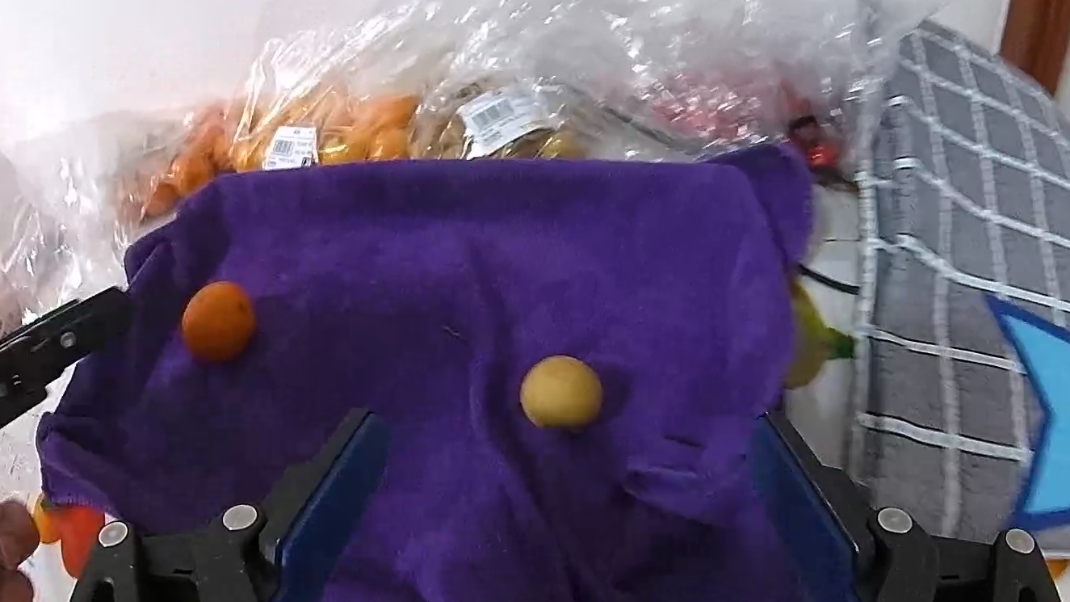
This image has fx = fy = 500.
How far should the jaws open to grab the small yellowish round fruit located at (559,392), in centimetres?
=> 2.8 centimeters wide.
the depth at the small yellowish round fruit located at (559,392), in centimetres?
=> Roughly 16.2 centimeters.
